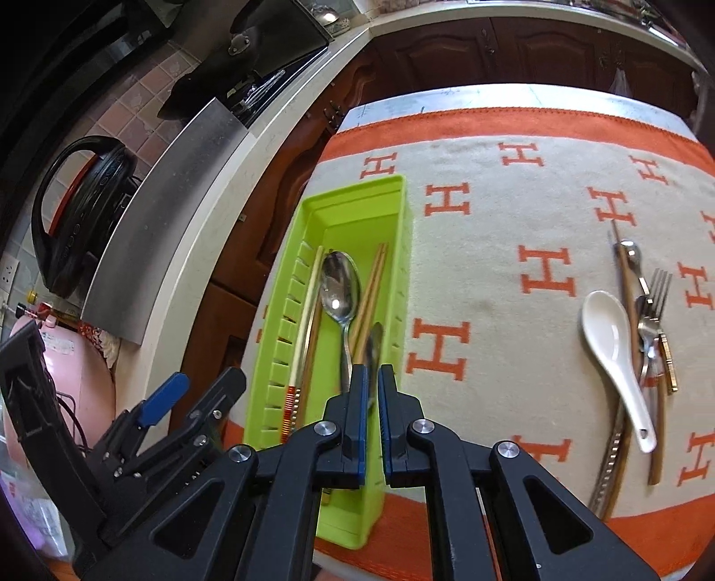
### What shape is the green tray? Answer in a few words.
A long rectangle

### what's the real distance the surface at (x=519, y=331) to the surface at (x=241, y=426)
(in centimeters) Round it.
29 cm

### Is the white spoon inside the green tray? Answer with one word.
No

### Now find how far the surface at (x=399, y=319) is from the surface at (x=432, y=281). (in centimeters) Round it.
5 cm

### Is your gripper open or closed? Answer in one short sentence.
My gripper is nearly closed, with only a narrow gap between its jaws.

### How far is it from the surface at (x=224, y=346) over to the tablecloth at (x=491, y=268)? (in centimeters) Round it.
33 cm

